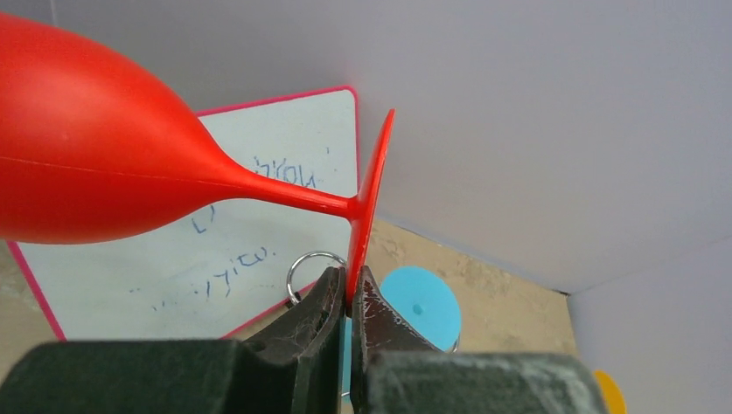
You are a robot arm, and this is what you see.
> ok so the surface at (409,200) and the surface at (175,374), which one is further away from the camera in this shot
The surface at (409,200)
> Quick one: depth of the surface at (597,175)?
63.3 centimetres
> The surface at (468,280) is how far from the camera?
82.9 centimetres
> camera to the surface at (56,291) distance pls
34.4 centimetres
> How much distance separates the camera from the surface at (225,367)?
3.2 centimetres
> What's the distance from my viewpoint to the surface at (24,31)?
11.2 centimetres
